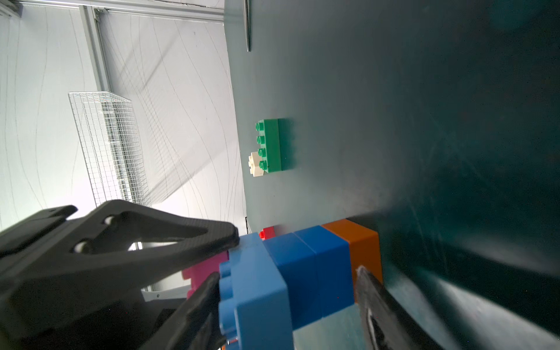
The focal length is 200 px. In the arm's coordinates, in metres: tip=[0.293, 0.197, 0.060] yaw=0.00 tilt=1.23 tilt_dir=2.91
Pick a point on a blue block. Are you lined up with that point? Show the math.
Blue block: at (318, 266)
Spot straight below the gripper: (372, 259)
Error right in the image: about 0.007 m, after correcting for the viewing angle (in raw pixels, the point is left of the landing spot)
Error up in the image: about 0.011 m, after correcting for the viewing angle (in raw pixels, the point is below the landing spot)
Image right, in the arm's axes = (cos(yaw), sin(yaw)) = (cos(0.00), sin(0.00)) = (1.000, 0.000)
Image up, in the arm's axes = (-sin(yaw), cos(yaw)) = (0.000, 1.000)
Move = error right * image right + error up * image up = 0.007 * (1.000, 0.000) + 0.011 * (0.000, 1.000) = (0.007, 0.011) m
Target = tip + move = (0.293, 0.197) + (0.007, 0.011) = (0.300, 0.208) m
Length of the move = sqrt(0.007^2 + 0.011^2) = 0.013 m
Lined up (within 0.02 m)? 0.013 < 0.02, so yes
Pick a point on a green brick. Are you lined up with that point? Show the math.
Green brick: at (271, 145)
Spot straight below the gripper: (372, 259)
Error right in the image: about -0.166 m
Error up in the image: about 0.043 m
Image right, in the arm's axes = (cos(yaw), sin(yaw)) = (cos(0.00), sin(0.00)) = (1.000, 0.000)
Image up, in the arm's axes = (-sin(yaw), cos(yaw)) = (0.000, 1.000)
Move = error right * image right + error up * image up = -0.166 * (1.000, 0.000) + 0.043 * (0.000, 1.000) = (-0.166, 0.043) m
Target = tip + move = (0.293, 0.197) + (-0.166, 0.043) = (0.127, 0.240) m
Length of the move = sqrt((-0.166)^2 + 0.043^2) = 0.171 m
Lined up (within 0.02 m)? 0.171 >= 0.02, so no
